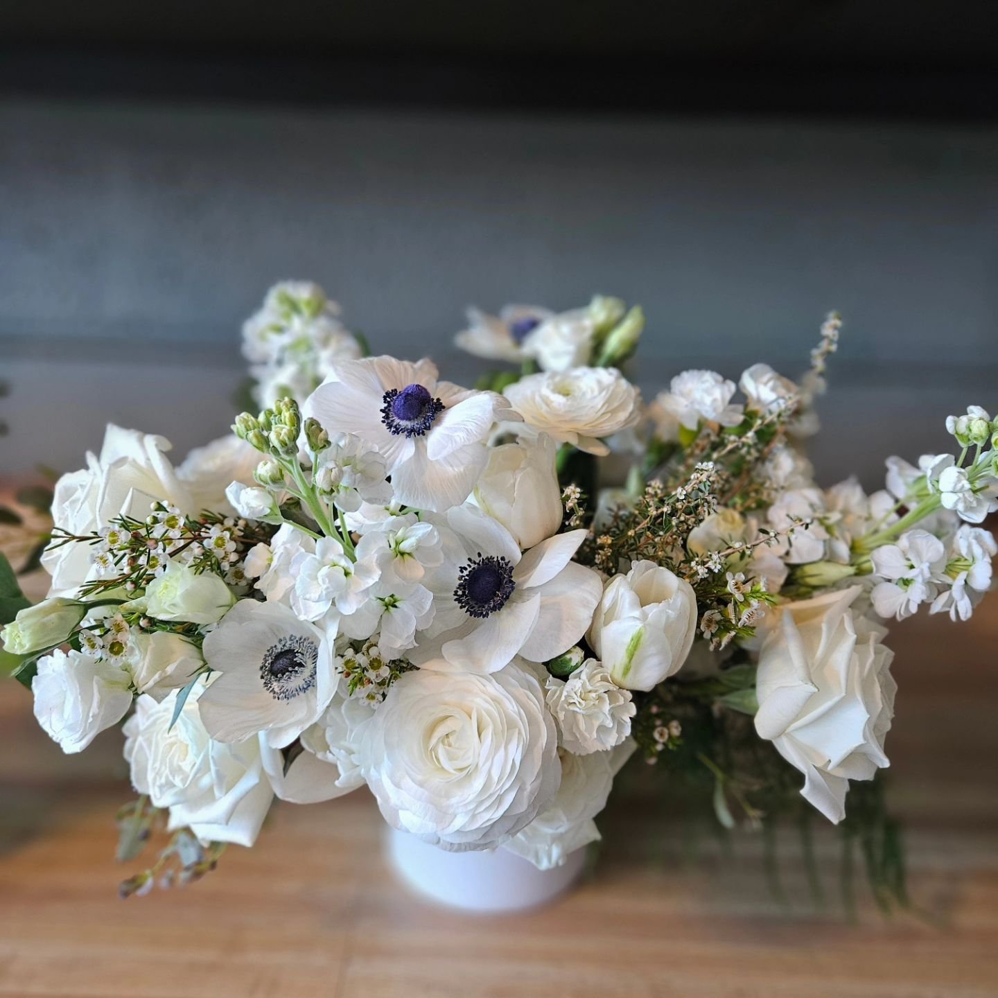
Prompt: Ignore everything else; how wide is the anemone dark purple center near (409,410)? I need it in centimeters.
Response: 2.9

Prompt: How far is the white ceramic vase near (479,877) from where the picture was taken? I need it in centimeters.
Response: 66.4

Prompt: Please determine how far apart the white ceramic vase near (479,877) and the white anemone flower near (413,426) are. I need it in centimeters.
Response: 31.8

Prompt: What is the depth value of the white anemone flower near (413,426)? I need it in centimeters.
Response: 48.9

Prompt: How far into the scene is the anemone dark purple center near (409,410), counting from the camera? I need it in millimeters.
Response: 489

